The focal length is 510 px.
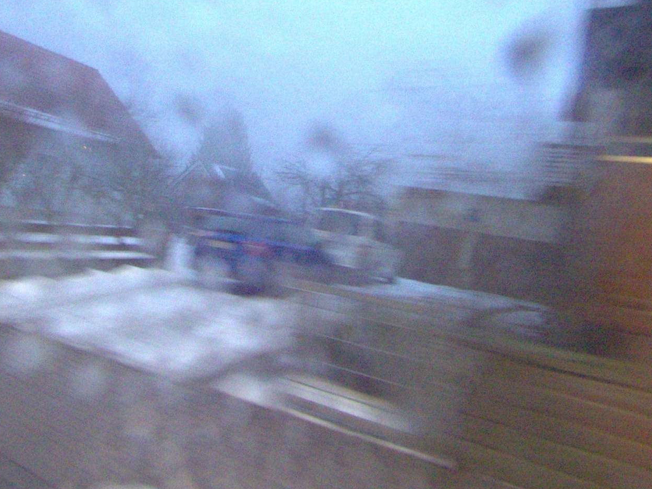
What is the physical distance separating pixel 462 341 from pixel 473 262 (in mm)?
674

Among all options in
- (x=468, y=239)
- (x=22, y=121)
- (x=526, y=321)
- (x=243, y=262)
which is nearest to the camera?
(x=526, y=321)

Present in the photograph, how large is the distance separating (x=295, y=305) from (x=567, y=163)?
7.09 feet

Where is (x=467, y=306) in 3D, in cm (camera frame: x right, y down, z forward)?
(113, 48, 430)

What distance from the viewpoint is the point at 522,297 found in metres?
3.83

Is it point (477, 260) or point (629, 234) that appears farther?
point (477, 260)

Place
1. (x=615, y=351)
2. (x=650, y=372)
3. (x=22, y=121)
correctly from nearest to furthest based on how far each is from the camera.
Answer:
(x=650, y=372)
(x=615, y=351)
(x=22, y=121)

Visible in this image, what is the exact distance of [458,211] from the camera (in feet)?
13.7

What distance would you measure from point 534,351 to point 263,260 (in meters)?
5.86

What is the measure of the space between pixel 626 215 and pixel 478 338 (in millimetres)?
1173

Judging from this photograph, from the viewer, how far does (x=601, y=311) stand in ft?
12.1

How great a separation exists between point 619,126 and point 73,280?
745cm

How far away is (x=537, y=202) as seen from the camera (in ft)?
11.8

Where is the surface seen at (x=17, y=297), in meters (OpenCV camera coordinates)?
(-4.12, 0.69, 6.48)

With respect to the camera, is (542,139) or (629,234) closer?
(629,234)

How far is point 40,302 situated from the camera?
6542 millimetres

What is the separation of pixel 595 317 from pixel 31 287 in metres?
6.83

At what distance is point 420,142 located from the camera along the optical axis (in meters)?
3.97

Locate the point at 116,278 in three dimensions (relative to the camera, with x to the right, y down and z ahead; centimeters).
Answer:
(-368, 58, 869)

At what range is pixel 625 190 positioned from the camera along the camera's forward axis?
3582 millimetres

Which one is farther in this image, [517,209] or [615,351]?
[615,351]

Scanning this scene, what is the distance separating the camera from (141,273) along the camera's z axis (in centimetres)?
928

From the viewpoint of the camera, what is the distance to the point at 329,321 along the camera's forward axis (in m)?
5.04
